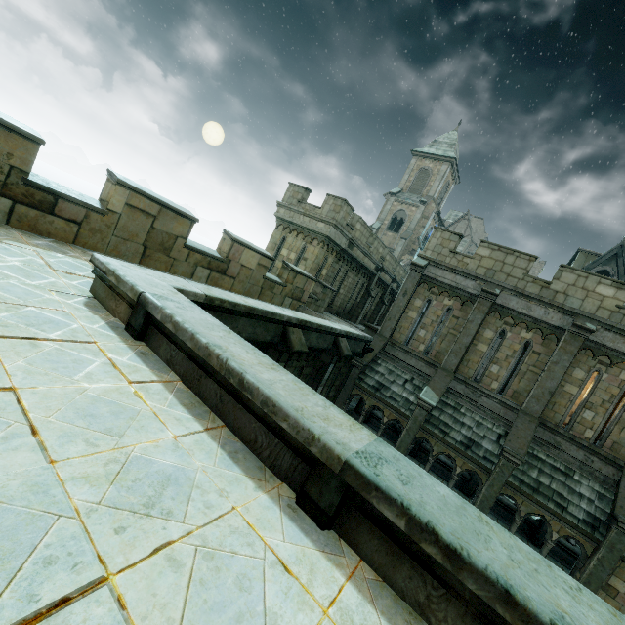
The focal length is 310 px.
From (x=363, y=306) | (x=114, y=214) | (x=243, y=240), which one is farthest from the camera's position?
(x=363, y=306)

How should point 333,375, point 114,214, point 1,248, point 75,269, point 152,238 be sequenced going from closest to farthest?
point 1,248 → point 75,269 → point 114,214 → point 152,238 → point 333,375

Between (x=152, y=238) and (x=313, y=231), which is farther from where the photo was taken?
(x=313, y=231)

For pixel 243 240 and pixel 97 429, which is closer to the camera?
pixel 97 429

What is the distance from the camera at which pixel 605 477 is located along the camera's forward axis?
10664 mm

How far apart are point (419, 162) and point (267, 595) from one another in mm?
45018

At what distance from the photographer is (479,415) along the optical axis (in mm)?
12523

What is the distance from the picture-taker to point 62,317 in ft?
11.8

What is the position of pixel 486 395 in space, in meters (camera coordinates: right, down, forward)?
(7.08, 3.35, 12.69)

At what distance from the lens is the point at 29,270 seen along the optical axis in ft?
14.9

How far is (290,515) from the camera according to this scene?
2.40 m

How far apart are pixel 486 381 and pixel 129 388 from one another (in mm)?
13499

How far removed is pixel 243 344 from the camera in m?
3.87

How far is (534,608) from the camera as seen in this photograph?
1.75m

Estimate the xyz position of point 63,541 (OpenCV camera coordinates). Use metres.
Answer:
(-1.21, 1.11, 1.52)

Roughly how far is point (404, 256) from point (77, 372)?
3728 cm

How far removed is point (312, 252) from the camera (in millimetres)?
16812

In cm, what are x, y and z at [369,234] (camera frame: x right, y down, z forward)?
(360, -489, 1970)

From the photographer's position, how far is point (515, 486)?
10.8 m

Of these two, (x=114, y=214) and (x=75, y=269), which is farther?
(x=114, y=214)

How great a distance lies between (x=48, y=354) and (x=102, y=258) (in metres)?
2.25

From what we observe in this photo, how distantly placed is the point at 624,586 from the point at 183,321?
48.0ft

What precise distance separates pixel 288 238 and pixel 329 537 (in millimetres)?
16557
